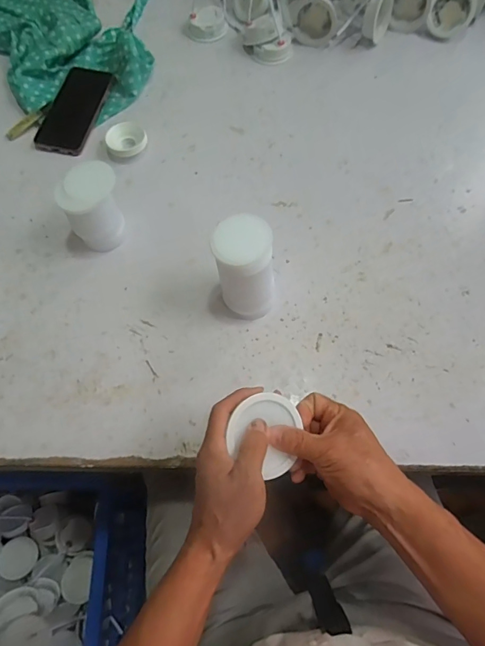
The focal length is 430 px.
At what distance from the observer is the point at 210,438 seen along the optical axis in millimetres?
354

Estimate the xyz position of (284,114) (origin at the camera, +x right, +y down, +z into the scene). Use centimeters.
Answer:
(6.4, -31.7, 65.0)

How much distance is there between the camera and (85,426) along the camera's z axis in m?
0.475

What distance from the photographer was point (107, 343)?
20.15 inches

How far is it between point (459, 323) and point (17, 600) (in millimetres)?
807

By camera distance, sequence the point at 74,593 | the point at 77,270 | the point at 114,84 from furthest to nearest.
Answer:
the point at 74,593, the point at 114,84, the point at 77,270

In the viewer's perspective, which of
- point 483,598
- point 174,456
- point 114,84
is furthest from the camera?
point 114,84

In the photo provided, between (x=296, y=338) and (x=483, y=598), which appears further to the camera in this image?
(x=296, y=338)

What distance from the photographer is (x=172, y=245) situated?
560 millimetres

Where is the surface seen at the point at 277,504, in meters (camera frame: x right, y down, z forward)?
(0.047, 0.248, 0.583)

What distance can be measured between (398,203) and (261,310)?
0.248 metres

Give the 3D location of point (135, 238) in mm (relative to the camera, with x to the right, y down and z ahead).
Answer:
(-142, -112, 566)

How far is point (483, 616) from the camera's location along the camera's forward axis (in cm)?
31.3

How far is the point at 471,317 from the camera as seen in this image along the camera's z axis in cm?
50.5

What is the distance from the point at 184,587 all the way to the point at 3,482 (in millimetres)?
648

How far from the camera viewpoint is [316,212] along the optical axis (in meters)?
0.577

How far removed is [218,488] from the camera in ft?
1.075

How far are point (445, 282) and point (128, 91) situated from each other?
1.792 ft

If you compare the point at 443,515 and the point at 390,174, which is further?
the point at 390,174

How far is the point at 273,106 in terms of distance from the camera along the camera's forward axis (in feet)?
2.162

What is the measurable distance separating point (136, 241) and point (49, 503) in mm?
645

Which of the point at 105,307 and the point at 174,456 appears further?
the point at 105,307

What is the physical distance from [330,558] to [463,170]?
55.2 centimetres
